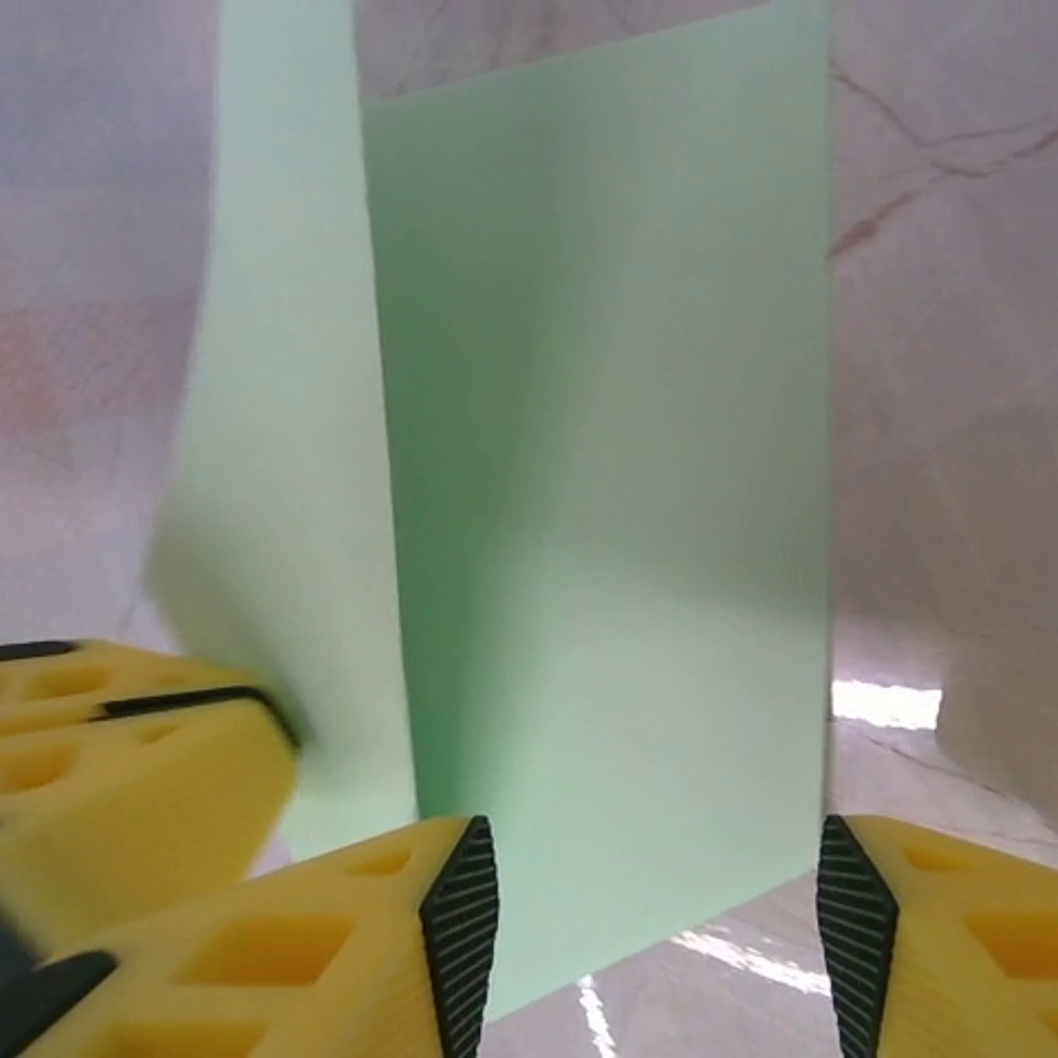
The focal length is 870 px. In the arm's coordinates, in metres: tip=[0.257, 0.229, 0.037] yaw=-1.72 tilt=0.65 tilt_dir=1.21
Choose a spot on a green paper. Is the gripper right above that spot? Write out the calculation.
Green paper: pixel (600, 221)
Going straight down, the gripper lands at: (786, 738)
Error right in the picture: about -0.028 m
Error up in the picture: about 0.066 m
Picture right, in the arm's axes = (cos(yaw), sin(yaw)) = (cos(-1.72), sin(-1.72)) = (-0.149, -0.989)
Picture up, in the arm's axes = (-sin(yaw), cos(yaw)) = (0.989, -0.149)
Move = error right * picture right + error up * picture up = -0.028 * (-0.149, -0.989) + 0.066 * (0.989, -0.149) = (0.069, 0.018) m
Target = tip + move = (0.257, 0.229) + (0.069, 0.018) = (0.326, 0.247) m
Distance to move = sqrt(0.069^2 + 0.018^2) = 0.071 m
Lined up (within 0.02 m)? 0.071 >= 0.02, so no
